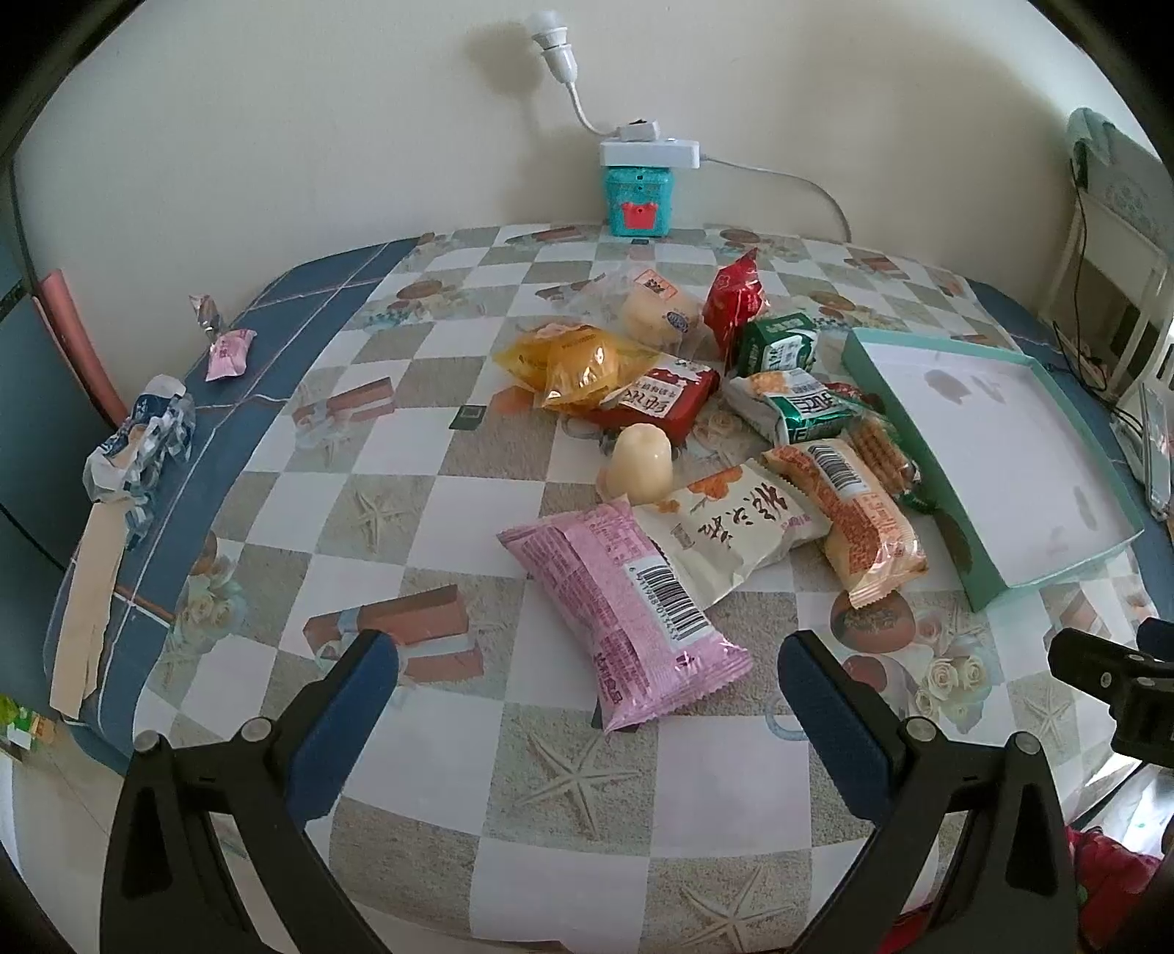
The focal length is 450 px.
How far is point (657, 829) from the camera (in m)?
0.141
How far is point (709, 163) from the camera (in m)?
0.440
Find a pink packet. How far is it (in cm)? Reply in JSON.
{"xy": [654, 647], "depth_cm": 15.8}
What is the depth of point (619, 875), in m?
0.130
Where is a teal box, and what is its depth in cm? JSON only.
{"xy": [637, 194], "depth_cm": 42.8}
